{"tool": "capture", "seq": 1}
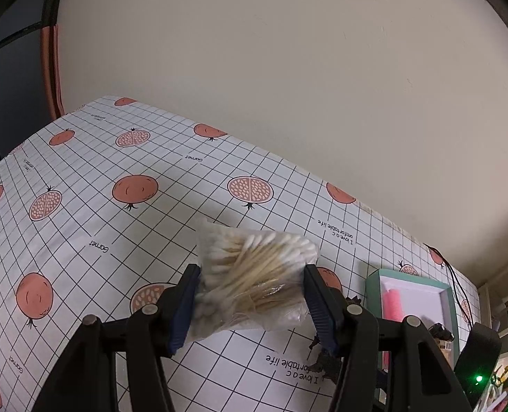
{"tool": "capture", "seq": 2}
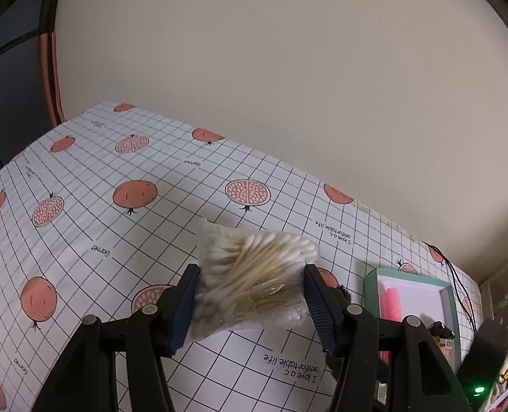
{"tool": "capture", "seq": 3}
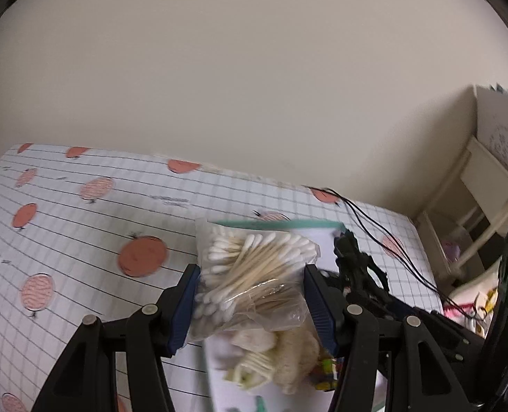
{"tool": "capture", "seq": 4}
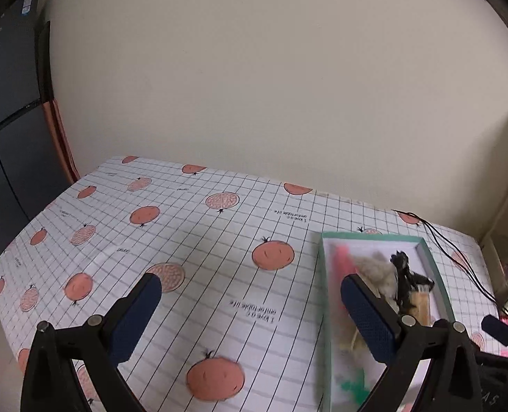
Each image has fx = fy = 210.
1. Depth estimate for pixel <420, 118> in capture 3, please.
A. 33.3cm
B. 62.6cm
A. 33.3cm
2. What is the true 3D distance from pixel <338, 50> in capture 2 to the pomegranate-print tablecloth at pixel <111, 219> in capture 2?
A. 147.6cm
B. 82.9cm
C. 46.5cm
C. 46.5cm
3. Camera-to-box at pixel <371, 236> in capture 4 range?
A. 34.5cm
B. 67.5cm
A. 34.5cm
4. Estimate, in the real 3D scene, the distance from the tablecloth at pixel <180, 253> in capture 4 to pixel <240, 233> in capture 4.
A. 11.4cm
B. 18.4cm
A. 11.4cm
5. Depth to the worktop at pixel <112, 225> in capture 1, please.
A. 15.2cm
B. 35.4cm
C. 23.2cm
C. 23.2cm
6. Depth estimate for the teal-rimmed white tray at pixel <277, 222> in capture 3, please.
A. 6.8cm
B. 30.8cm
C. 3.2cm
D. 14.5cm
B. 30.8cm
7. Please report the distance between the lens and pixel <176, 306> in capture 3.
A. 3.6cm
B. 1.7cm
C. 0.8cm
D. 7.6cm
D. 7.6cm
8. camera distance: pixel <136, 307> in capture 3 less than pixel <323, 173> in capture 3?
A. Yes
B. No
A. Yes
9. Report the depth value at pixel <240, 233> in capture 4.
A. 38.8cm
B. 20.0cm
A. 38.8cm
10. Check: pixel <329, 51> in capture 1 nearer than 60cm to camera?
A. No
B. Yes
B. Yes
